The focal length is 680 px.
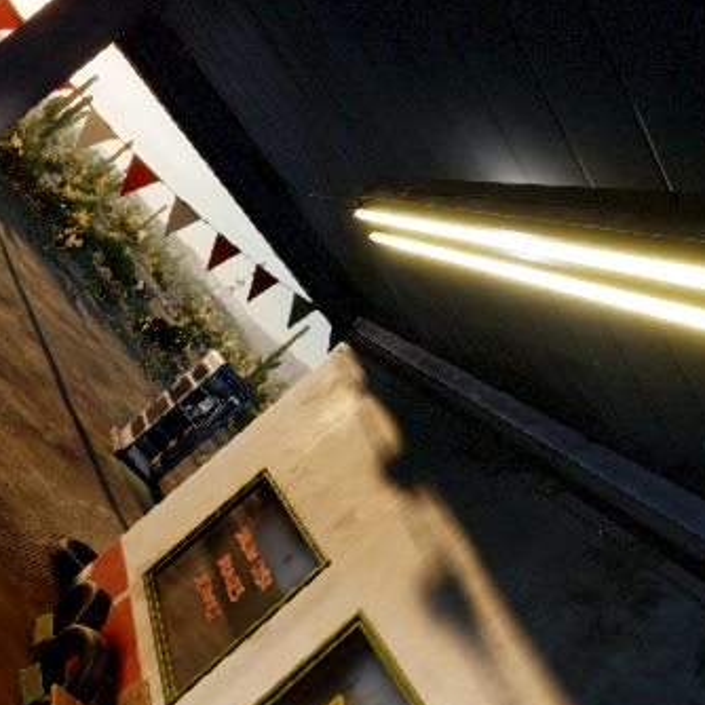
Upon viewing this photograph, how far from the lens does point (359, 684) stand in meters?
4.09

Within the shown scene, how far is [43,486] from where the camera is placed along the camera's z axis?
8.32 m

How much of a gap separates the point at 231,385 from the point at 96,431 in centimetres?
272

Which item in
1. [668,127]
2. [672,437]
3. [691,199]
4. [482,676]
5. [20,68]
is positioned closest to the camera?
[668,127]

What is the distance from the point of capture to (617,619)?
11.5 ft

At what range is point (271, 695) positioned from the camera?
430 centimetres

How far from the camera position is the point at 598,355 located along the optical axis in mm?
3308

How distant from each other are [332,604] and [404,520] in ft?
2.55

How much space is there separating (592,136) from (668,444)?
1812 millimetres

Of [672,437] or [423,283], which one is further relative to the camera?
[423,283]

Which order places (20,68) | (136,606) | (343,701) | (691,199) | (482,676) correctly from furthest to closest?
(136,606) > (343,701) > (482,676) > (20,68) > (691,199)

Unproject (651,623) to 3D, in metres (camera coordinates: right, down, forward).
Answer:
(1.43, 1.32, 3.39)

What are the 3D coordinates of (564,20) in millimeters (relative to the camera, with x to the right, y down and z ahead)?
(576, -913, 1939)

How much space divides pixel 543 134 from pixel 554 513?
2565mm

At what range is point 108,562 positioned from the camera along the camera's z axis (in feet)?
22.5

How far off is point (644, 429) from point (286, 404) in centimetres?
434

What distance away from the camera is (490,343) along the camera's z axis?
14.6ft

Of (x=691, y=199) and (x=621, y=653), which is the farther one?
(x=621, y=653)

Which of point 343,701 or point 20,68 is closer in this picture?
point 20,68

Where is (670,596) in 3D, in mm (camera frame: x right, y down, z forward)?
(1545, 1204, 3443)

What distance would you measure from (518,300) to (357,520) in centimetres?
235

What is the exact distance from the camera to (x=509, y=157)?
267cm

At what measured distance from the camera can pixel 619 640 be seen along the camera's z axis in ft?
11.2
